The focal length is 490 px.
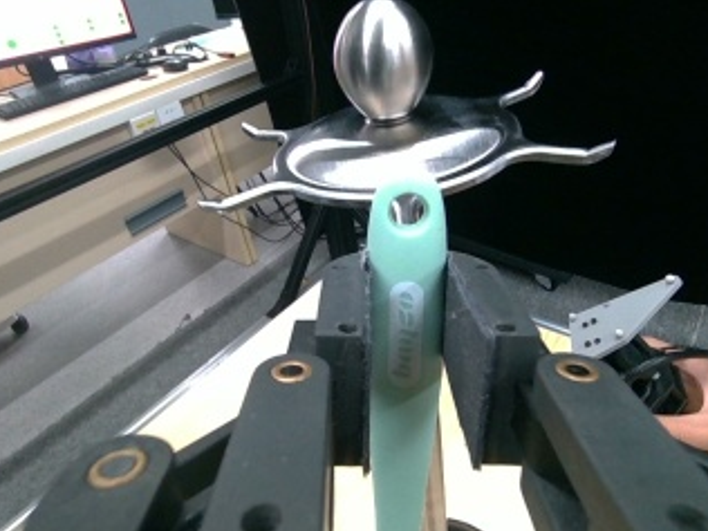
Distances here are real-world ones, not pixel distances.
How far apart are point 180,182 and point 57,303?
0.758 meters

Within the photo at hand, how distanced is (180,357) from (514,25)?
1.314 meters

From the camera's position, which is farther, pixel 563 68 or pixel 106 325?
pixel 106 325

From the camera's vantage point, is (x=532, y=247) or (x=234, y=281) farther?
(x=234, y=281)

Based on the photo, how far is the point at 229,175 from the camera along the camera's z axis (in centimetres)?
175.0

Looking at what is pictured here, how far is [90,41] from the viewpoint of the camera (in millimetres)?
1581

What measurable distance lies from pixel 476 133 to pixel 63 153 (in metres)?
1.422

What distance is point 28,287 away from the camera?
1.328 meters

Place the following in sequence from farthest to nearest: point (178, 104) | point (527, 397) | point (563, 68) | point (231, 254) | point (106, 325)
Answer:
point (231, 254) > point (106, 325) > point (178, 104) > point (563, 68) > point (527, 397)

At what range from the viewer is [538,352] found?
7.7cm

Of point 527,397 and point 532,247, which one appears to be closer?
point 527,397

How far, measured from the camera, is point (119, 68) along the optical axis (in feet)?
5.427

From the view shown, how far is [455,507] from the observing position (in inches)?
17.77

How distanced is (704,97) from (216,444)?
1204mm

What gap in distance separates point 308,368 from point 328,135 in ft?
0.358

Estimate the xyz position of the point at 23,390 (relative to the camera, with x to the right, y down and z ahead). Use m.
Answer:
(-1.033, 0.392, 1.512)

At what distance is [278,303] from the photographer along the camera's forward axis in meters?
1.659

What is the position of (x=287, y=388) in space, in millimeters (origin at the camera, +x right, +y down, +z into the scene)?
(-9, 17, 67)

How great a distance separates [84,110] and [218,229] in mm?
702

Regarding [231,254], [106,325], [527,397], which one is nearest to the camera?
[527,397]

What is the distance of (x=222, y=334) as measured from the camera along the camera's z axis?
1614 mm

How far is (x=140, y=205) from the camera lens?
4.987 feet

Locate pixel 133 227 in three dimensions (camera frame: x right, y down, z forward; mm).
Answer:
(-691, -119, 1523)
